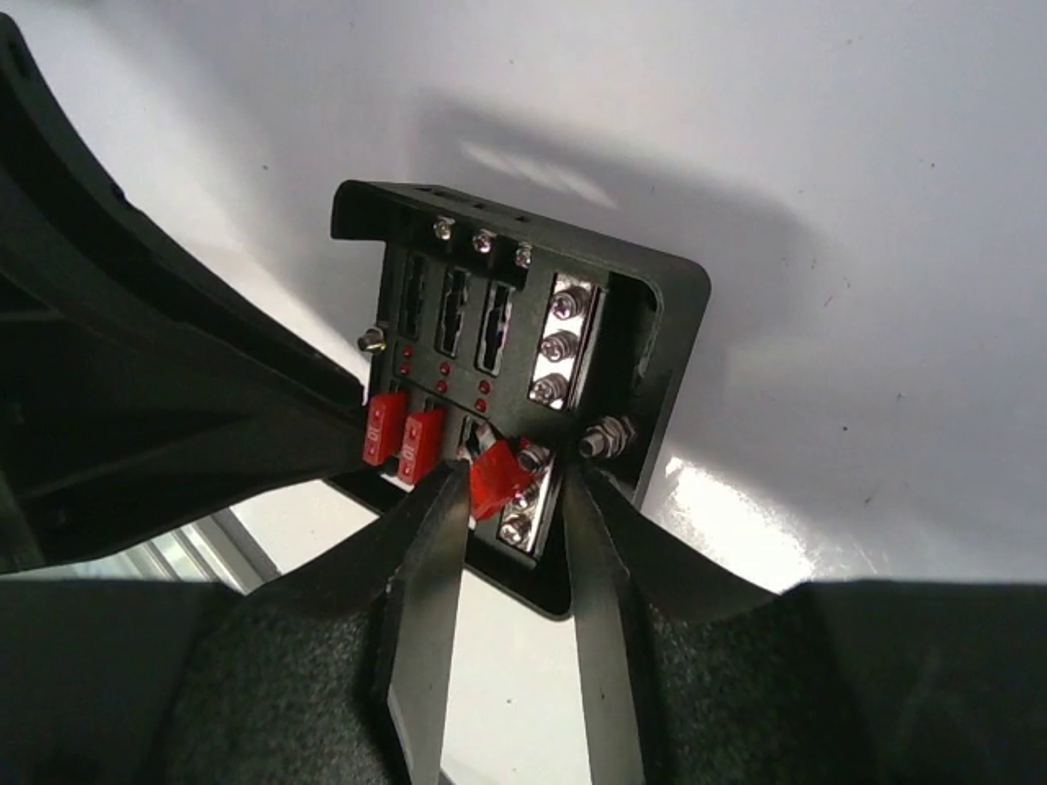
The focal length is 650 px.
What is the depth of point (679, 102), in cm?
13.9
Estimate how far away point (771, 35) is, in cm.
12.7
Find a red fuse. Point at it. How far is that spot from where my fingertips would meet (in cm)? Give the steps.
Where the fingertips would meet: at (503, 474), depth: about 14.9 cm
Red fuse: at (386, 409), depth: about 16.4 cm
Forward = object depth - fingertip depth = 16.4 - 14.9 = 1.5 cm
Right of the fingertips: about -3.0 cm
Down from the fingertips: about -1.5 cm
Total distance = sqrt(forward^2 + right^2 + down^2) = sqrt(1.5^2 + (-3.0)^2 + (-1.5)^2) = 3.7 cm
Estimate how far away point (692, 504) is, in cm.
16.1
